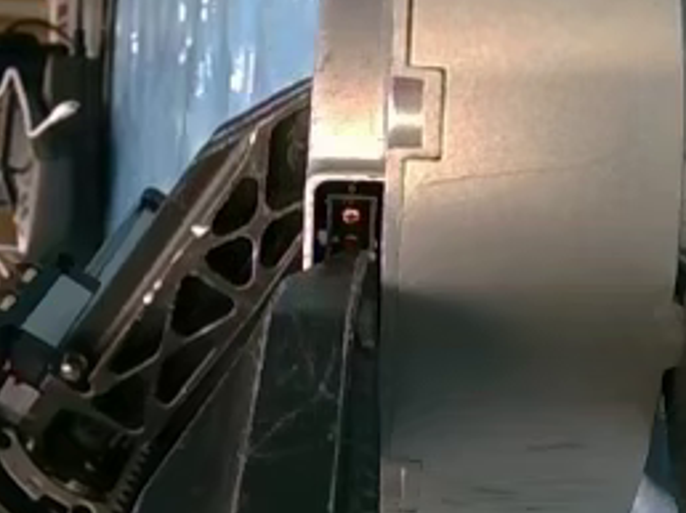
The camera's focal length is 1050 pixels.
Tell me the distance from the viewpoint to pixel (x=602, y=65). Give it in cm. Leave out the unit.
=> 8.6
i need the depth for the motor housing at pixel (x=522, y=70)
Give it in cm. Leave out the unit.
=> 8.7
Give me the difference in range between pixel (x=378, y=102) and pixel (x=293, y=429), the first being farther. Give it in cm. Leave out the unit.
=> 2.2
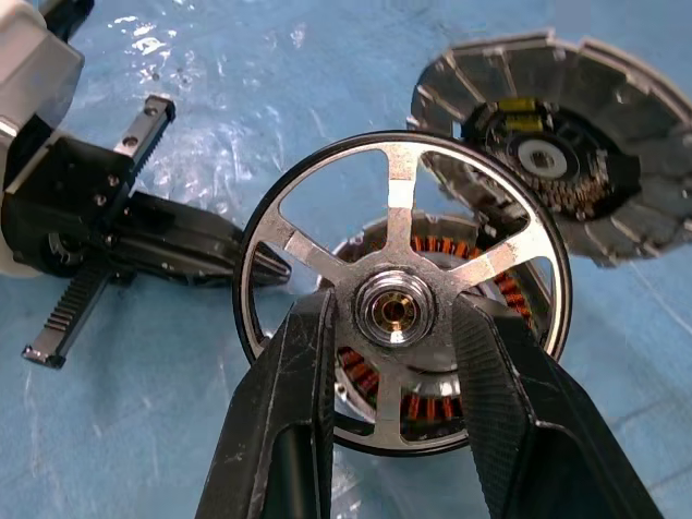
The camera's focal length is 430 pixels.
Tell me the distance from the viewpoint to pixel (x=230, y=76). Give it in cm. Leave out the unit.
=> 30.4
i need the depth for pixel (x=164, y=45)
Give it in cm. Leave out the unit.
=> 33.1
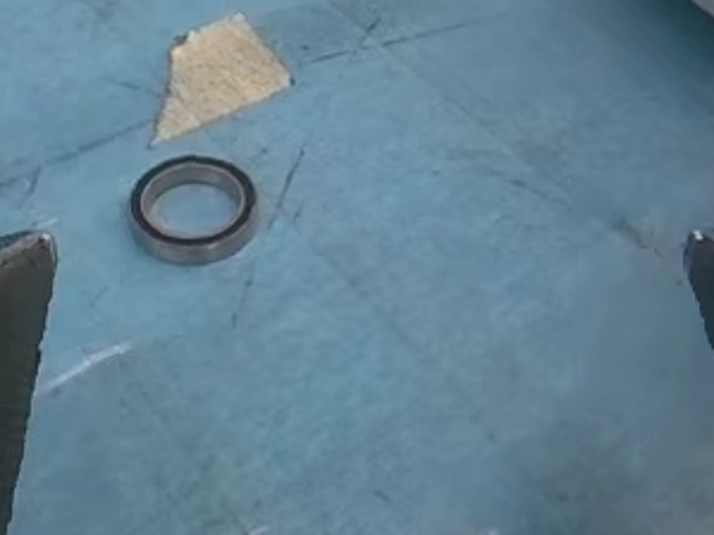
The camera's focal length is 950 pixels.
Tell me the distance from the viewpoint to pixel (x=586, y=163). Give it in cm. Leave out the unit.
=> 16.2
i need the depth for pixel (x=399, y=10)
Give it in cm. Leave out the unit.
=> 18.8
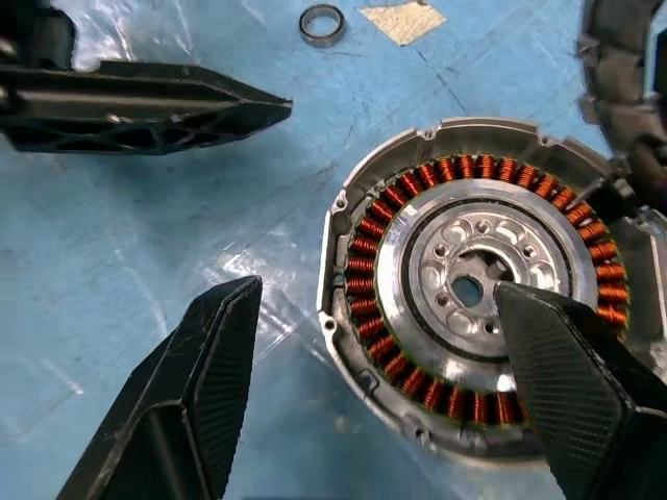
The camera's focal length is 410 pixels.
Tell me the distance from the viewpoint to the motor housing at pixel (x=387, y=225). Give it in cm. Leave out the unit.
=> 12.3
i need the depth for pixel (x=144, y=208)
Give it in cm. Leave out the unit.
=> 15.9
